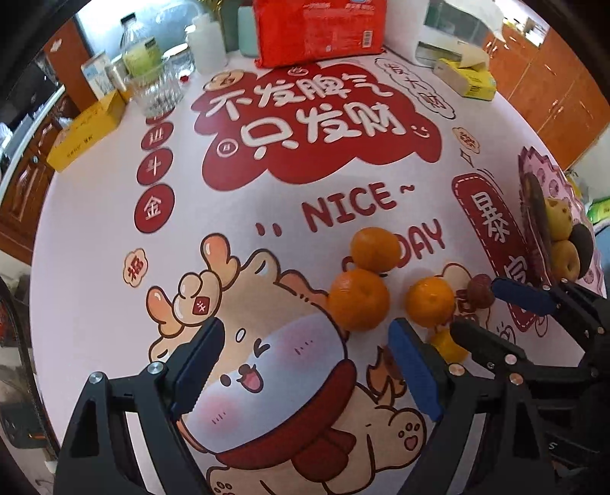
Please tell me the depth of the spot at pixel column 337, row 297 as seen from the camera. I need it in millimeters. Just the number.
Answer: 154
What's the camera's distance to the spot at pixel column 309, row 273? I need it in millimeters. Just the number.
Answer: 191
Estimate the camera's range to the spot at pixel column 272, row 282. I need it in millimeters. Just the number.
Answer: 188
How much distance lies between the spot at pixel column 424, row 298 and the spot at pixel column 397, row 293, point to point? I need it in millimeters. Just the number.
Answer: 33
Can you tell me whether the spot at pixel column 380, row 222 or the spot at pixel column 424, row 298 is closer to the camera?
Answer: spot at pixel column 424, row 298
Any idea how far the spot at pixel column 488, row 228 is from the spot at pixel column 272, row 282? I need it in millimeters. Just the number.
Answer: 250
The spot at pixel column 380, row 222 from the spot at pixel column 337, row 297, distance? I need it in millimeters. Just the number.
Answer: 93
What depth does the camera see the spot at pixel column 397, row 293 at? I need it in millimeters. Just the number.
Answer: 187
